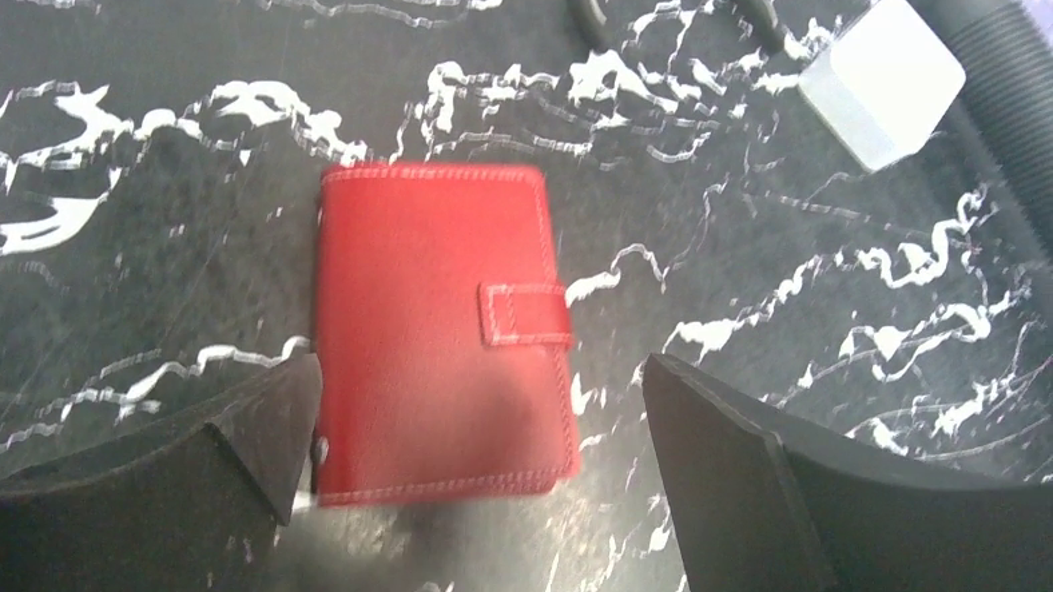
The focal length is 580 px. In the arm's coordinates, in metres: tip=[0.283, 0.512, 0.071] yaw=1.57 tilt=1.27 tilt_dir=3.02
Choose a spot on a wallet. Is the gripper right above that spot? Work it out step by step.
Wallet: at (441, 314)
Spot straight below the gripper: (448, 385)
Gap right in the picture ~ -0.003 m
Gap up in the picture ~ 0.022 m
Picture right, in the arm's axes = (cos(yaw), sin(yaw)) = (cos(1.57), sin(1.57)) = (0.001, 1.000)
Picture up, in the arm's axes = (-sin(yaw), cos(yaw)) = (-1.000, 0.001)
Move = gap right * picture right + gap up * picture up = -0.003 * (0.001, 1.000) + 0.022 * (-1.000, 0.001) = (-0.022, -0.003) m
Target = tip + move = (0.283, 0.512) + (-0.022, -0.003) = (0.261, 0.509) m
Distance to move = sqrt((-0.022)**2 + (-0.003)**2) = 0.022 m
Lined up (within 0.02 m)? 0.022 >= 0.02, so no
